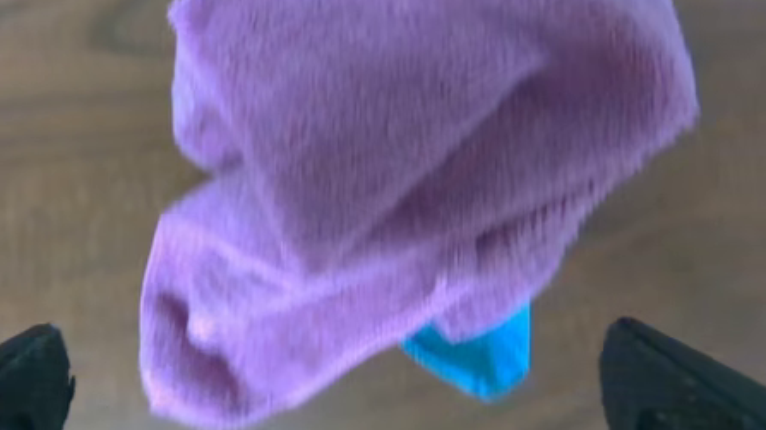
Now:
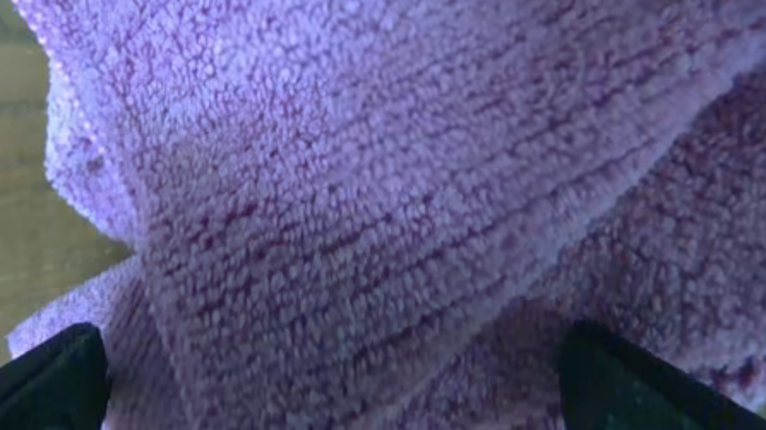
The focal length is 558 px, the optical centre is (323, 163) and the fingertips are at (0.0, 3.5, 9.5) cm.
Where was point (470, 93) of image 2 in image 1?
[406, 77]
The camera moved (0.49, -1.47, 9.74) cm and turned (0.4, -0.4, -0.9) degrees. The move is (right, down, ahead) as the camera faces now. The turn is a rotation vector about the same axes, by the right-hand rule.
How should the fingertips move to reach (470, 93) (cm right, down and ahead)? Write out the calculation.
Same point in image 1: (406, 77)
Lens distortion: small
Corrected for the turn = (406, 77) rotated by (-0.4, 0.4, 0.9) degrees = (411, 82)
Parallax in x = 411 - 470 = -59 px
Pixels from centre = 411 - 323 = 88 px
Depth = (focal length * move right - pixels from centre * move ahead) / parallax = (558 * 0.49 - 88 * 9.74) / (-59) = (273.42 - 857.12) / (-59) = -583.7 / (-59) = 9.9 cm
Right of the camera = (x - centre x) * depth / focal length = (470 - 323) * 9.9 / 558 = 2.6 cm
Down from the camera = (y - centre y) * depth / focal length = (93 - 163) * 9.9 / 558 = -1.2 cm
From the fingertips = (right, down, depth) - fingertips = (2.6, -1.2, 9.9) - (0.0, 3.5, 9.5) = (2.6, -4.7, 0.4) cm
Between the fingers? no
